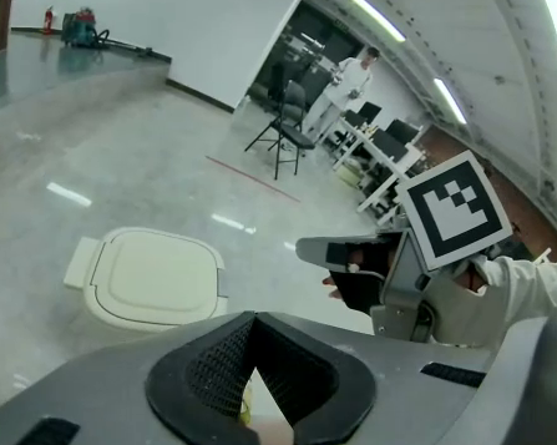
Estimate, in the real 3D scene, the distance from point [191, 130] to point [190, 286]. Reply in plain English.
Straight line: 1.60 m.

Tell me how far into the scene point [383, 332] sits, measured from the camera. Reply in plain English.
0.15 m from the camera.

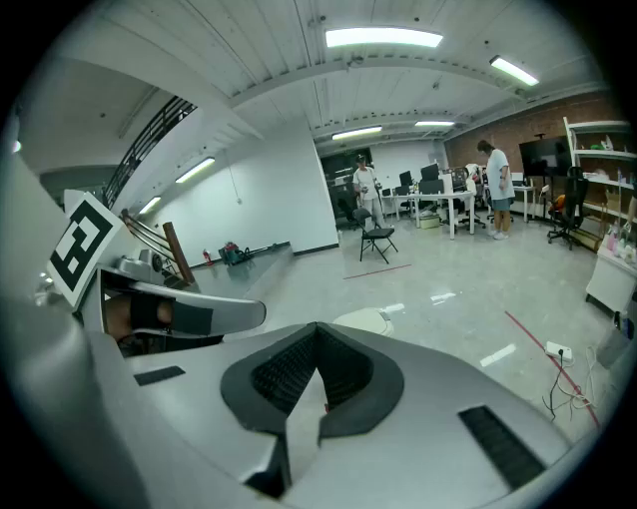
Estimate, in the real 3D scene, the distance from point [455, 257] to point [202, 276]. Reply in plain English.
Straight line: 4.32 m.

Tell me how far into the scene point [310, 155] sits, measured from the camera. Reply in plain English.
2.75 m from the camera.

